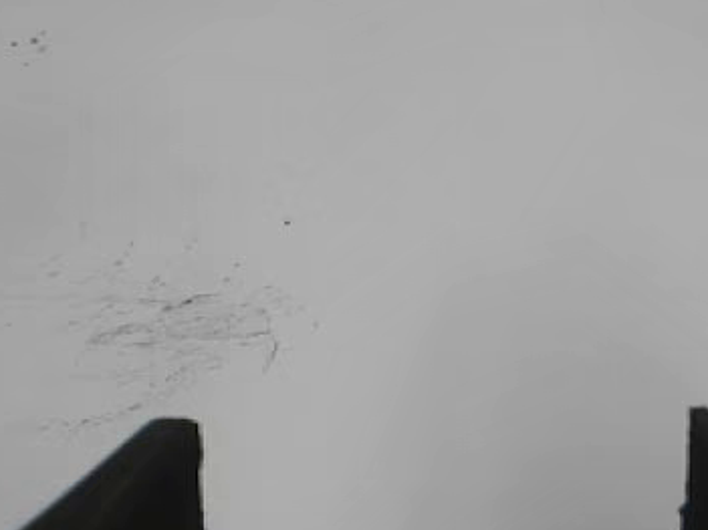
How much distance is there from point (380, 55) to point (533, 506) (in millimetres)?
252

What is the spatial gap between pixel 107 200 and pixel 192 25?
0.394 feet

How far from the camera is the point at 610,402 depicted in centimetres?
39.1

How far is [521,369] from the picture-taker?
40.1 centimetres

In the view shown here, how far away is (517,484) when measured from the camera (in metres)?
0.371

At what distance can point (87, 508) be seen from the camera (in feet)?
0.315

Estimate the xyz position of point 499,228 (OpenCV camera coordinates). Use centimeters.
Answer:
(6.6, -1.7, 44.4)

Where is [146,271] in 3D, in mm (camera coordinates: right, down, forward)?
(-88, 3, 435)

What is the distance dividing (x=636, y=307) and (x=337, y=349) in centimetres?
12.9

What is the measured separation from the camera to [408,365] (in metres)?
0.404

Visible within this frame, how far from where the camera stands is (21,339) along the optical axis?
41.6 centimetres

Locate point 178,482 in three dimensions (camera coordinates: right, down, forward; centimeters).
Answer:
(-1.8, 2.3, 10.8)

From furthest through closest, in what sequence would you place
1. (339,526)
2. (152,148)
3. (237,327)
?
1. (152,148)
2. (237,327)
3. (339,526)

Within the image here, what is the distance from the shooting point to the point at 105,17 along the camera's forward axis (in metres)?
0.531

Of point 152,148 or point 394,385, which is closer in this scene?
point 394,385

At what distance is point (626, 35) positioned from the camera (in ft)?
1.703

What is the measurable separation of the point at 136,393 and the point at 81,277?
0.064 metres

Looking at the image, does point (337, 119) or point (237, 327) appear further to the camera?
point (337, 119)

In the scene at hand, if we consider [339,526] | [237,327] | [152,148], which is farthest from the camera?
[152,148]

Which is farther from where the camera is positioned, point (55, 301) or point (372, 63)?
point (372, 63)

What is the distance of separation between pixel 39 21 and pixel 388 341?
261 millimetres

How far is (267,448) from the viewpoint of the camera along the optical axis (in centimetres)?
38.4

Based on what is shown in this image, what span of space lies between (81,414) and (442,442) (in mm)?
139
